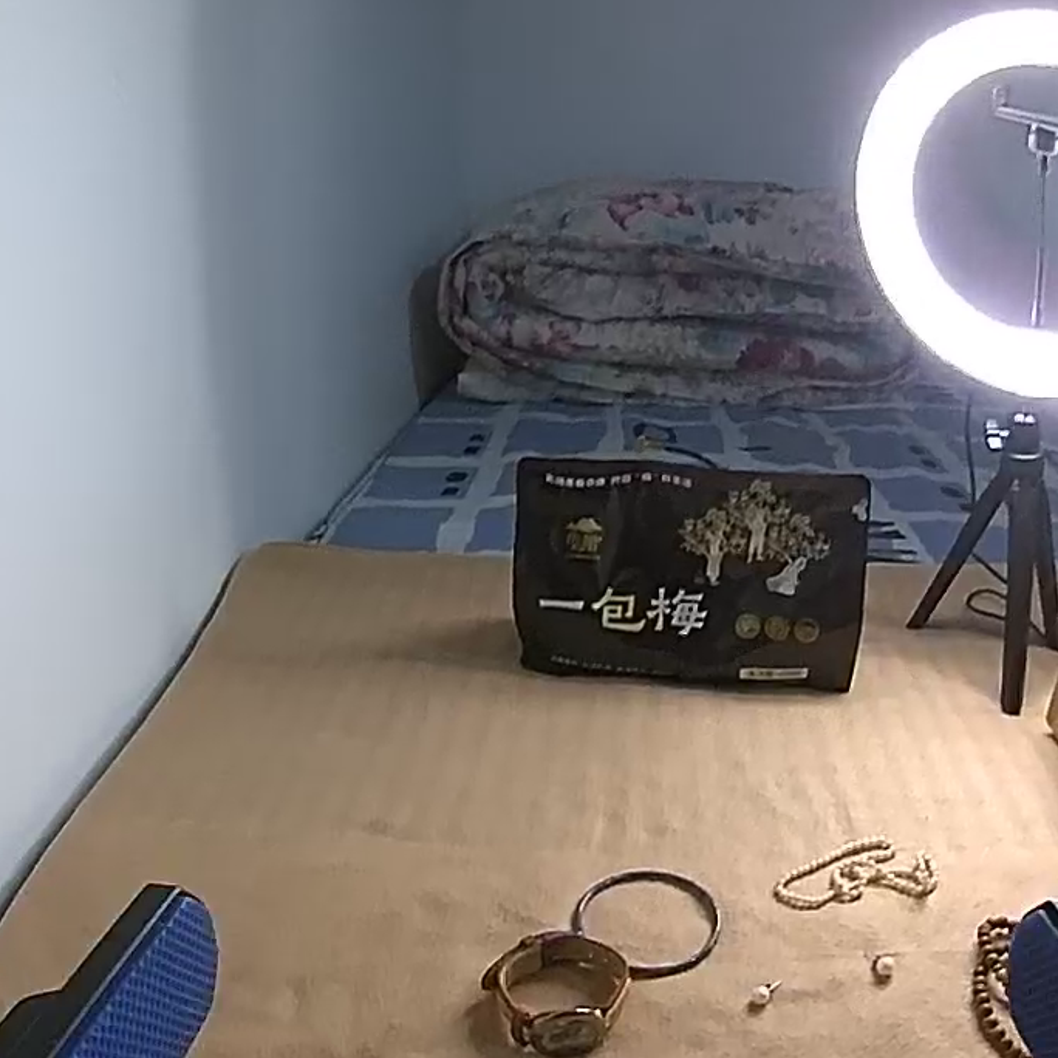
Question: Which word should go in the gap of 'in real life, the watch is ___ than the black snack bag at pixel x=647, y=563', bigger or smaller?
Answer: Smaller.

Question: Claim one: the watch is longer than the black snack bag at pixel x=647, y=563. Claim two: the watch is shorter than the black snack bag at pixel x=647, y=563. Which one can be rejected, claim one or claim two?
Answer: Claim one.

